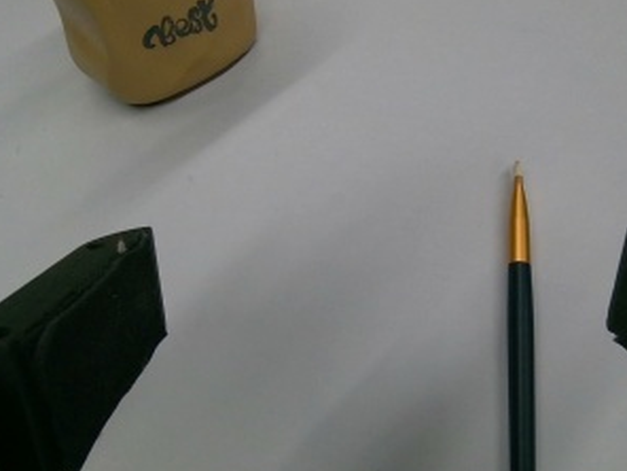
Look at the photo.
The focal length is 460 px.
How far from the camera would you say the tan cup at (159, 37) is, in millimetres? 190mm
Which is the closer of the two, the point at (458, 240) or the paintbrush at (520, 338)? the paintbrush at (520, 338)
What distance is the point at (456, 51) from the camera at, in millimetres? 206mm
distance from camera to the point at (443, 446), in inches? 5.0in
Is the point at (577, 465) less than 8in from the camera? yes
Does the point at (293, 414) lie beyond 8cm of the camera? yes
